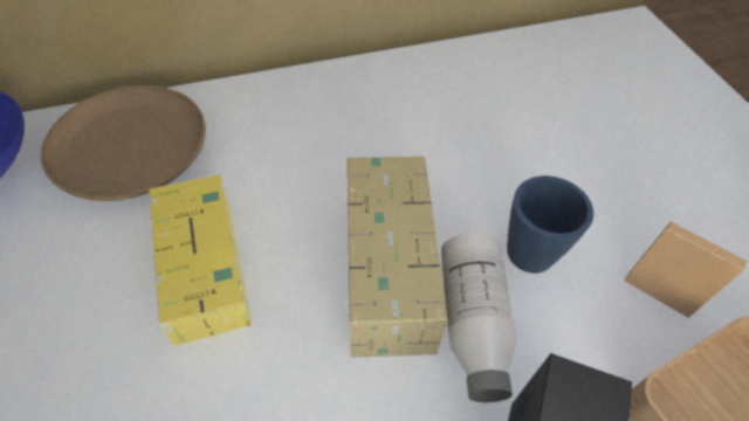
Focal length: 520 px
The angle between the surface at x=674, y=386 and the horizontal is 0 degrees.
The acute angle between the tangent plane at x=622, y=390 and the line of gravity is 90 degrees.
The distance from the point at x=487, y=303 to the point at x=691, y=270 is 15.7 cm.
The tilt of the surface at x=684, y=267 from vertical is 0 degrees.
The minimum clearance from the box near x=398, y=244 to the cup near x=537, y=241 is 6.2 cm.
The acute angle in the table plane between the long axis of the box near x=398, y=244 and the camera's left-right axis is 88 degrees.
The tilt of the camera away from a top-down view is 37 degrees.
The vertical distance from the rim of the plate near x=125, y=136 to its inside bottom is 1.4 cm.
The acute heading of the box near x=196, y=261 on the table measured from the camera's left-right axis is 73 degrees.
